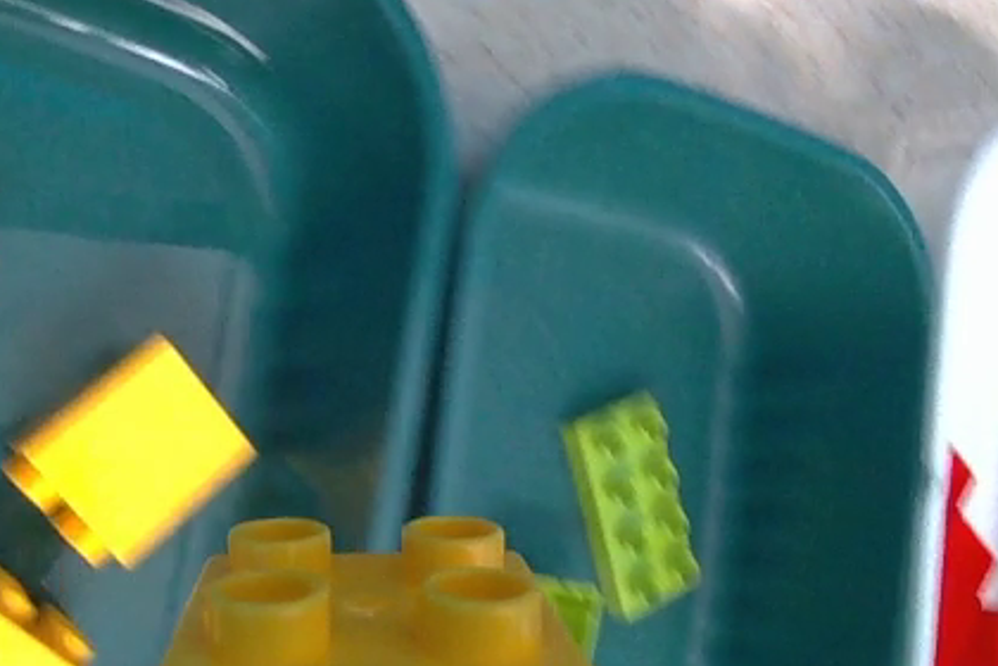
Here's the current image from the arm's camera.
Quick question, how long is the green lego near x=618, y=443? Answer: Probably 6.6 centimetres.
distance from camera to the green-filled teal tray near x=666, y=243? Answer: Its depth is about 29.9 centimetres.
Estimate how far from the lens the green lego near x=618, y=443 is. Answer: Roughly 28.2 centimetres.
